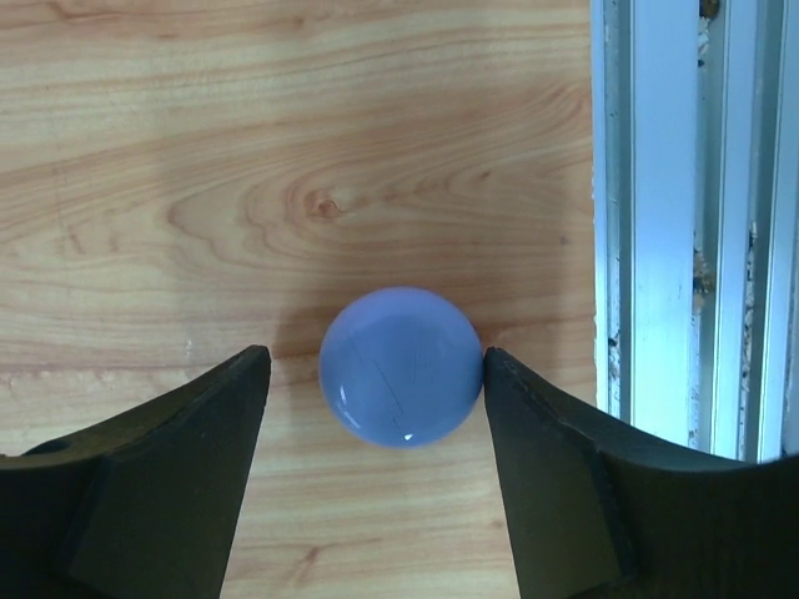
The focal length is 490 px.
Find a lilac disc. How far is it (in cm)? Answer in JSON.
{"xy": [401, 356], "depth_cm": 13.8}
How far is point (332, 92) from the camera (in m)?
0.14
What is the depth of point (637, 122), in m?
0.16
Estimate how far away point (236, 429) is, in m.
0.12
